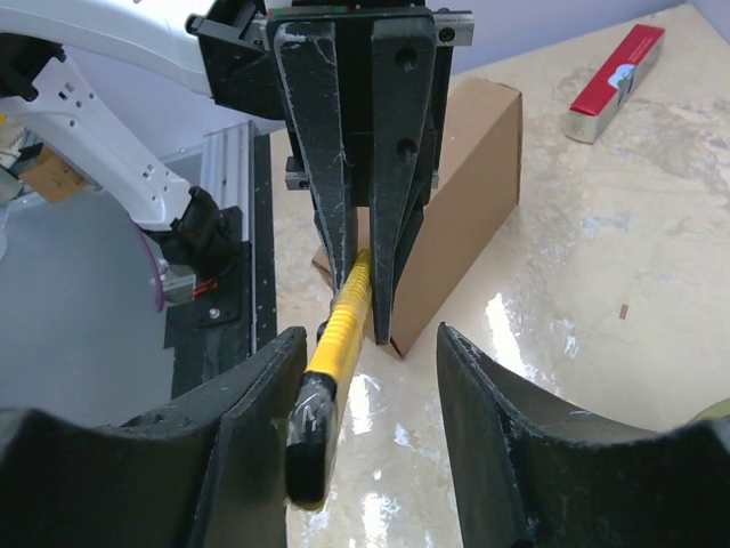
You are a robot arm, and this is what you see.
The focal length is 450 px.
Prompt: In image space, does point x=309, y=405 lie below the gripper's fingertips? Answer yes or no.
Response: yes

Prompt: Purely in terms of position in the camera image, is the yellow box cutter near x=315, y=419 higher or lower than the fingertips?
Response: lower

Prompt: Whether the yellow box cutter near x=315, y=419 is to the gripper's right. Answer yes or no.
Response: no

